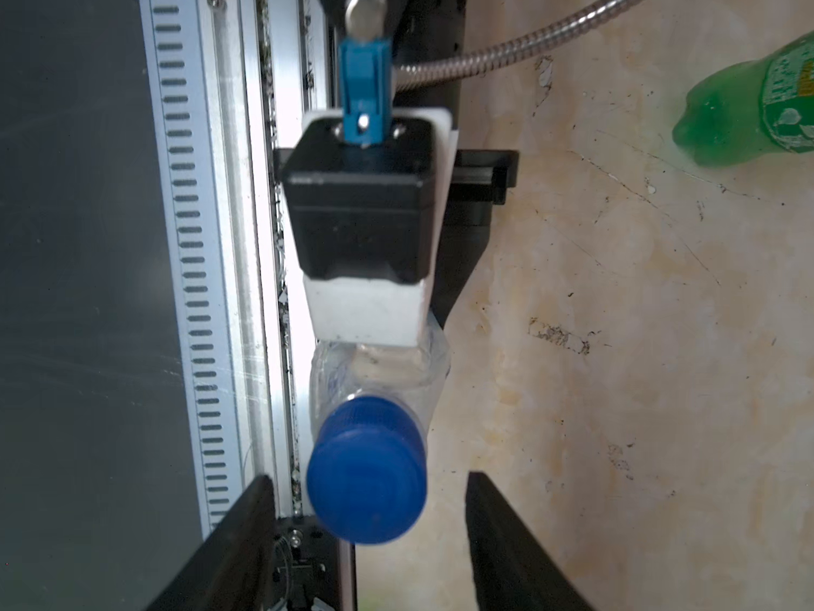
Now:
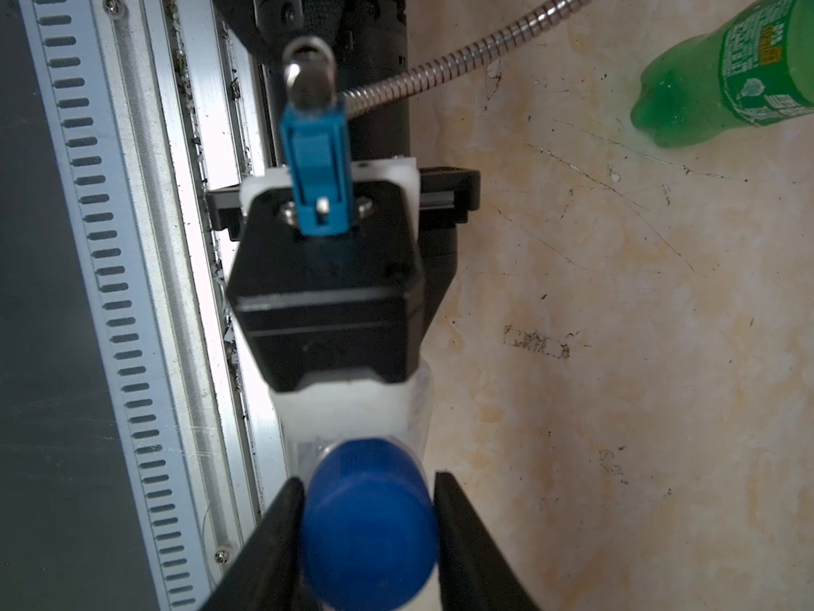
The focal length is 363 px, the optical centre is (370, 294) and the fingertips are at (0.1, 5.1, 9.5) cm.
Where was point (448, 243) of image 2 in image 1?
[481, 215]
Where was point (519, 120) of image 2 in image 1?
[564, 127]
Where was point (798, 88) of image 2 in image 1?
out of view
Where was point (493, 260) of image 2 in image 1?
[525, 256]
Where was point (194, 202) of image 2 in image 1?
[265, 177]
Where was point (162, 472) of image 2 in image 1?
[215, 408]
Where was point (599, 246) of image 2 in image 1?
[629, 253]
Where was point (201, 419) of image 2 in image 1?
[252, 367]
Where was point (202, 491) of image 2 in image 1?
[247, 430]
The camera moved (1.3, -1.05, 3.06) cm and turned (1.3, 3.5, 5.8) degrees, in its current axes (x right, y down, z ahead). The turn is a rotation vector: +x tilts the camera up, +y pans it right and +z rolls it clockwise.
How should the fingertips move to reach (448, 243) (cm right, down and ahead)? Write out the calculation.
Match in image 1: (481, 215)
Lens distortion: small, but non-square pixels can throw off triangulation
Depth by eye ≈ 14.2 cm
Right of the camera ≈ 3.0 cm
Down from the camera ≈ -1.8 cm
Offset = (right, down, depth) − fingertips = (3.0, -1.8, 14.2) − (0.1, 5.1, 9.5) = (2.9, -6.9, 4.7) cm
Between the fingers? no
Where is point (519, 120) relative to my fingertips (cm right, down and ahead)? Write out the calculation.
Match in image 1: (564, 127)
Lens distortion: small
Corrected for the turn = (564, 127) rotated by (-1.3, -3.5, -5.8) degrees = (518, 125)
Disparity in y = 125 − 120 = 5 px, too small to triangulate
Depth by eye ≈ 25.7 cm
Right of the camera ≈ 10.5 cm
Down from the camera ≈ -11.5 cm
Offset = (right, down, depth) − fingertips = (10.5, -11.5, 25.7) − (0.1, 5.1, 9.5) = (10.4, -16.6, 16.2) cm
Between the fingers? no
